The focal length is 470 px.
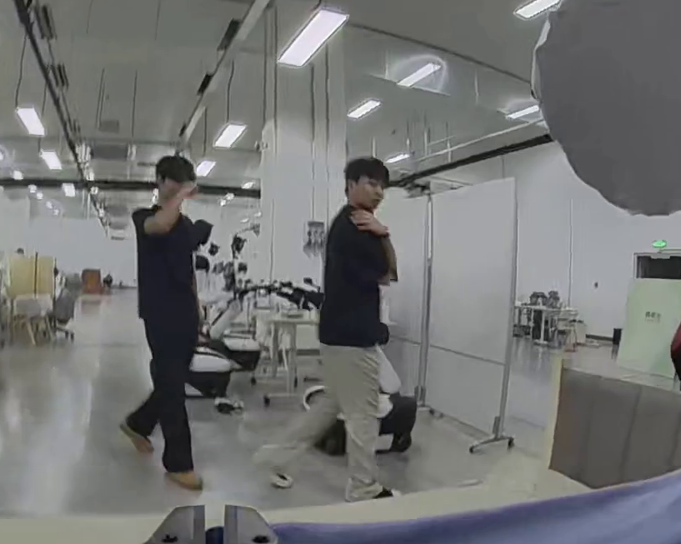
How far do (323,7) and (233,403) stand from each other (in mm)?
3604

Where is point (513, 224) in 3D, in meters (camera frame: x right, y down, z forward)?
(1.184, -0.326, 3.123)

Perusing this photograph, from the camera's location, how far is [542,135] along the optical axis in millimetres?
8530

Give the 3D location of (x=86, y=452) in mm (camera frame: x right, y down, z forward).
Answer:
(-1498, 1105, 2420)

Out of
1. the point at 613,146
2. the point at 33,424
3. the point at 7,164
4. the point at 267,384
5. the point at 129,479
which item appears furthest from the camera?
the point at 7,164

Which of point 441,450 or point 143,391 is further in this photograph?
point 143,391

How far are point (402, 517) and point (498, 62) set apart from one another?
8960 millimetres

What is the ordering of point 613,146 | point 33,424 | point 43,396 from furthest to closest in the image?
point 43,396 > point 33,424 > point 613,146

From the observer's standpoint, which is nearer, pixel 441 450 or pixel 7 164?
pixel 441 450

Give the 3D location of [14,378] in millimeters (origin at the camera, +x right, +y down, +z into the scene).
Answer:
(-3287, 1084, 3937)

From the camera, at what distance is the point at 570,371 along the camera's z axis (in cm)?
151.1

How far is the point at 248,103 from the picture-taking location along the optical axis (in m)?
7.400

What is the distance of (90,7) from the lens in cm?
588.8

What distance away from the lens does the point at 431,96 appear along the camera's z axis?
28.608 feet

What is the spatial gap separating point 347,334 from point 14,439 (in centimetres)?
223.8

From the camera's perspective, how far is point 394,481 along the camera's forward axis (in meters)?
2.532

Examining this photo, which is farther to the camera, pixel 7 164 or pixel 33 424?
pixel 7 164

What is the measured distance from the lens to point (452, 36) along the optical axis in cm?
753.3

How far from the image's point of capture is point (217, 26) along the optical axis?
6.823m

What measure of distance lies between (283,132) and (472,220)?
4005 millimetres

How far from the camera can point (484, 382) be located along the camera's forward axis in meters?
3.325

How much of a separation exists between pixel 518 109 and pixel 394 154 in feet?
9.098

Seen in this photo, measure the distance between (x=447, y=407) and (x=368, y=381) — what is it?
1706mm
